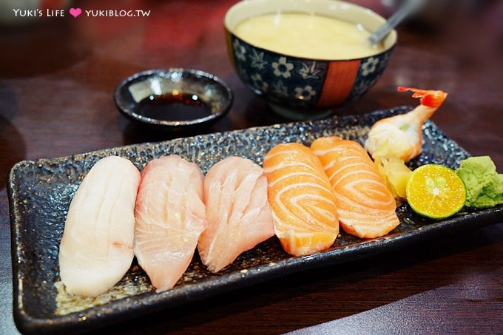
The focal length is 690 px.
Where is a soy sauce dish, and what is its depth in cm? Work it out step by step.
Location: (173, 98)
Edges: (114, 97), (232, 100)
Apparent size = √((232 − 114)² + (100 − 97)²) = 118 px
Physical size ≈ 7.5 cm
Distance from the camera = focal length × physical size ÷ apparent size = 690 × 7.5 ÷ 118 = 43.9 cm
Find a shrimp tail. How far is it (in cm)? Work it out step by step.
Location: (426, 96)
Edges: (396, 88), (443, 100)
Apparent size = √((443 − 396)² + (100 − 88)²) = 49 px
Physical size ≈ 2.8 cm
Distance from the camera = focal length × physical size ÷ apparent size = 690 × 2.8 ÷ 49 = 39.4 cm
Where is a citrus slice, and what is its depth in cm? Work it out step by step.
Location: (435, 191)
Edges: (407, 182), (464, 201)
Apparent size = √((464 − 407)² + (201 − 182)²) = 60 px
Physical size ≈ 3.2 cm
Distance from the camera = focal length × physical size ÷ apparent size = 690 × 3.2 ÷ 60 = 36.8 cm
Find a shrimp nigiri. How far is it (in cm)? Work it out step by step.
Location: (404, 128)
Edges: (374, 157), (440, 91)
Apparent size = √((440 − 374)² + (157 − 91)²) = 93 px
Physical size ≈ 5.4 cm
Distance from the camera = focal length × physical size ÷ apparent size = 690 × 5.4 ÷ 93 = 40.1 cm
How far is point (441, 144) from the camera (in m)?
0.425
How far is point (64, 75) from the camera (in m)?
0.487
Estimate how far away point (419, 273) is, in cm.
35.2
